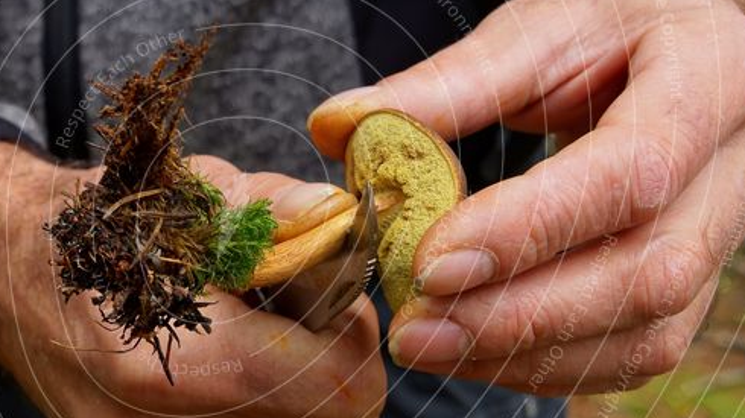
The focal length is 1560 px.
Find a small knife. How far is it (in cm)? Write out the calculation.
Pixel: (330, 274)
Opposite edges: (291, 318), (376, 215)
Span in pixels = sqrt((376 - 291)**2 + (318 - 215)**2) = 134 px
True span ~ 3.3 cm
Distance from the camera = focal length * true span / span in pixels = 1560 * 3.3 / 134 = 38.4 cm
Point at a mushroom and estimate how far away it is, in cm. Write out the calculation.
Pixel: (399, 204)
Opposite edges: (251, 286), (446, 143)
Span in pixels = sqrt((446 - 251)**2 + (286 - 143)**2) = 242 px
True span ~ 5.9 cm
Distance from the camera = focal length * true span / span in pixels = 1560 * 5.9 / 242 = 38.0 cm
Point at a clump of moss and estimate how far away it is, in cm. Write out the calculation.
Pixel: (154, 218)
Opposite edges: (166, 50), (169, 379)
Span in pixels = sqrt((169 - 166)**2 + (379 - 50)**2) = 329 px
True span ~ 7.9 cm
Distance from the camera = focal length * true span / span in pixels = 1560 * 7.9 / 329 = 37.5 cm
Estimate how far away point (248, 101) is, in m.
0.482
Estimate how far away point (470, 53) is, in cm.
40.5
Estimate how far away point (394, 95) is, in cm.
39.1
